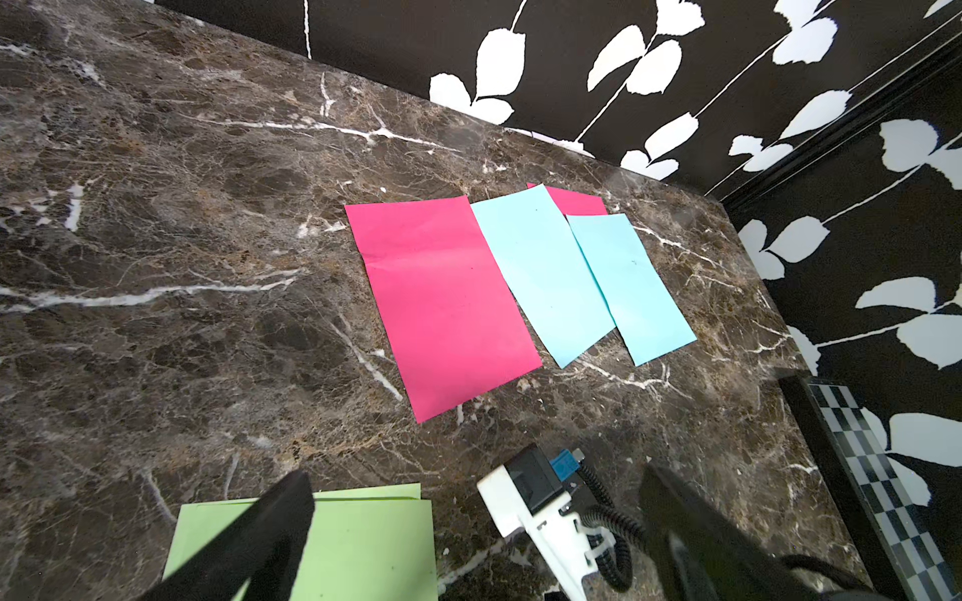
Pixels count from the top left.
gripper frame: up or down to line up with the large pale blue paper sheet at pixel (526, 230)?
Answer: Down.
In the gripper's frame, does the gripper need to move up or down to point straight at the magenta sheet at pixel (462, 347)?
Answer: Down.
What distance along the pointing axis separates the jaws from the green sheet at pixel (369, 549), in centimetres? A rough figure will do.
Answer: 7 cm.
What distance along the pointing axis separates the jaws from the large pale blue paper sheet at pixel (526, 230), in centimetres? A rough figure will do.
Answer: 36 cm.
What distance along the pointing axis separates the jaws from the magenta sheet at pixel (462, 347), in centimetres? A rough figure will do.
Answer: 21 cm.
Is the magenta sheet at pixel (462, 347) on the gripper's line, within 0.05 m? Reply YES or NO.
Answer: NO.
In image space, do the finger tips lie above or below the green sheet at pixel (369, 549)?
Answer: Above.
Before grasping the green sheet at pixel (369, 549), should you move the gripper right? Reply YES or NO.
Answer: NO.
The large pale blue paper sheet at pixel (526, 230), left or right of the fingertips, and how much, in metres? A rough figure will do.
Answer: 0.07 m to the right.
